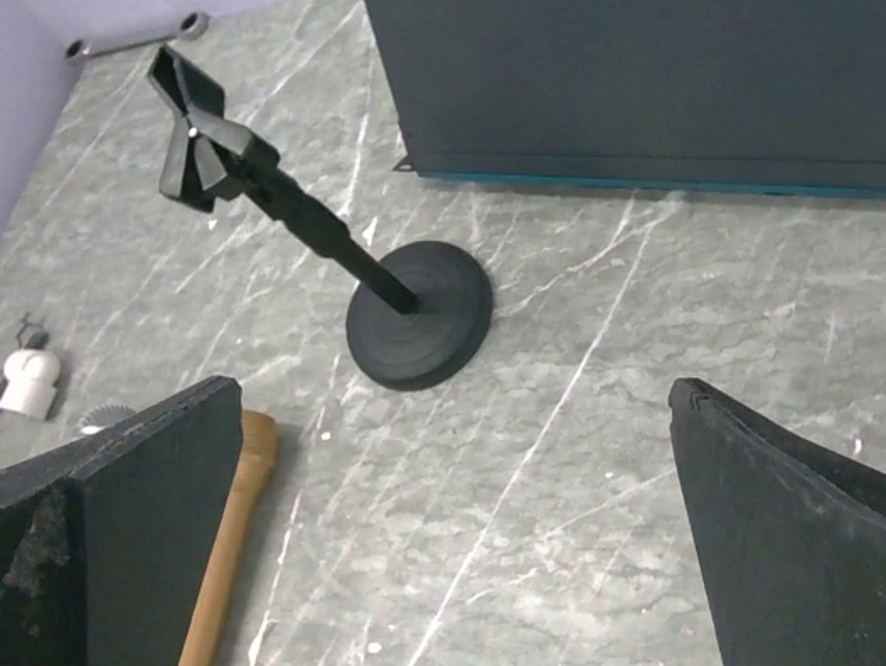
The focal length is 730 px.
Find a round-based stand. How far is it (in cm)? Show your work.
Location: (415, 349)
Opposite edges: (371, 378), (468, 255)
Span in the image = sqrt((468 - 371)^2 + (378 - 255)^2) = 157 px
Actual span ≈ 10.7 cm
Depth = focal length * actual span / span in the image = 730 * 10.7 / 157 = 49.8 cm
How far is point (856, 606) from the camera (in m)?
0.074
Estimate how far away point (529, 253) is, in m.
0.502
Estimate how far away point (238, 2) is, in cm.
79.0
